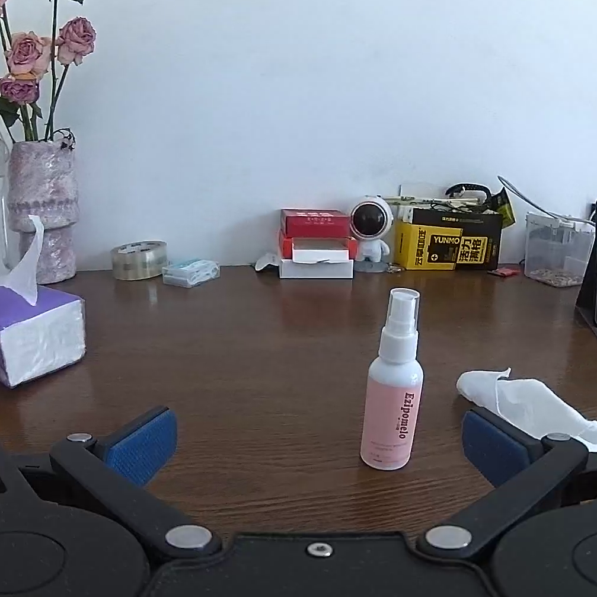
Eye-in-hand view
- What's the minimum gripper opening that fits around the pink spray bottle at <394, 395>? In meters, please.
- Roughly 0.034 meters.
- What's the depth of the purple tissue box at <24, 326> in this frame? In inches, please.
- Roughly 12.6 inches.
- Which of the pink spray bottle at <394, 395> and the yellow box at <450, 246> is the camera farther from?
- The yellow box is farther.
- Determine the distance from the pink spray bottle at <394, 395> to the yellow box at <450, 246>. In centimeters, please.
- Approximately 58.4 centimeters.
